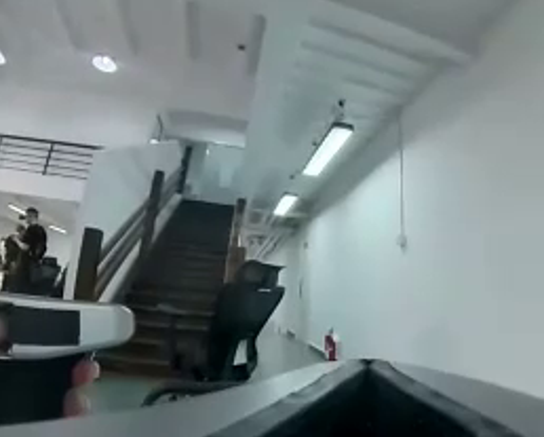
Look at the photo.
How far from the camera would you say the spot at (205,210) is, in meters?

About 5.015 m.

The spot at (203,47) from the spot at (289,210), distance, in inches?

roughly 104.3 in

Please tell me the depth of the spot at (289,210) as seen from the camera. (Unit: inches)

Its depth is about 200.4 in.

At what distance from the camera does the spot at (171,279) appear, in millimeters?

Roughly 4317 mm from the viewpoint.

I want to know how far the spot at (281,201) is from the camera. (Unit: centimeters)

I'd say 467.0 cm.

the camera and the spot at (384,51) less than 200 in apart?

yep

